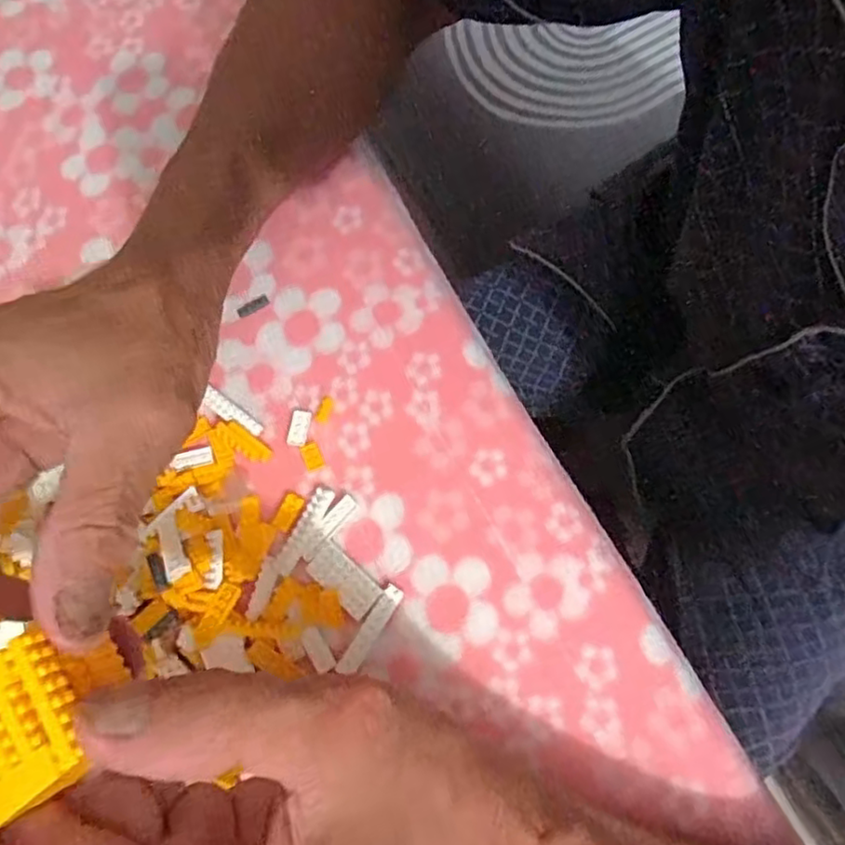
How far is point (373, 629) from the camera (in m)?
0.264
